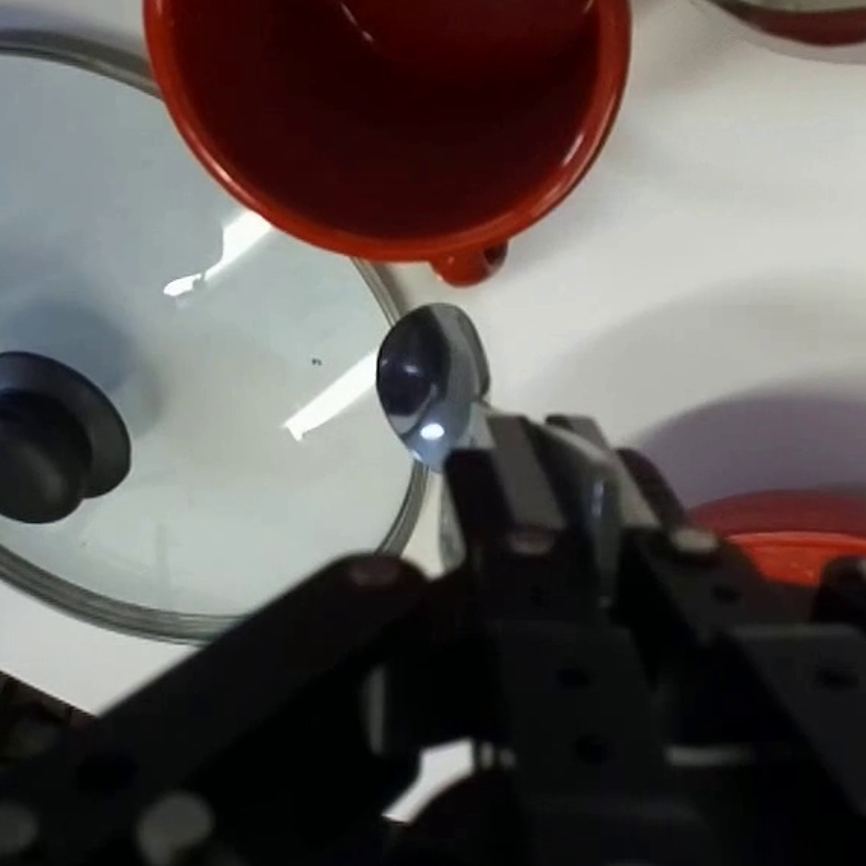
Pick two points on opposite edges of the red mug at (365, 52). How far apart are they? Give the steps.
Actual size ≈ 9.4 cm
Edges: (149, 52), (628, 52)
Apparent size = 628 − 149 = 479 px
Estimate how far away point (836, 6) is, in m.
0.249
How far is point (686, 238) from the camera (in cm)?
30.1
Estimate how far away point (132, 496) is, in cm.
42.6
